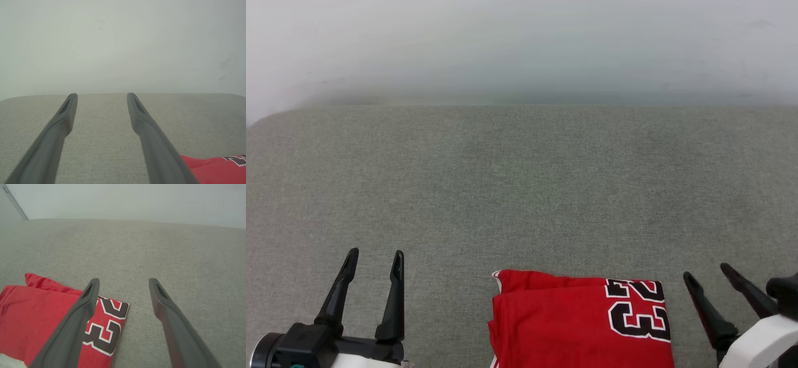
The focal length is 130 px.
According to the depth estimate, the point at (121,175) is 22.1 centimeters from the camera.
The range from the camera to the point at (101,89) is 69.6 centimeters.
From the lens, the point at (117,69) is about 66.2 centimeters away.
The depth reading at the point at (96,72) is 64.9 centimeters.
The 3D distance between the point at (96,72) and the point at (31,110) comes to 36.8 centimeters.
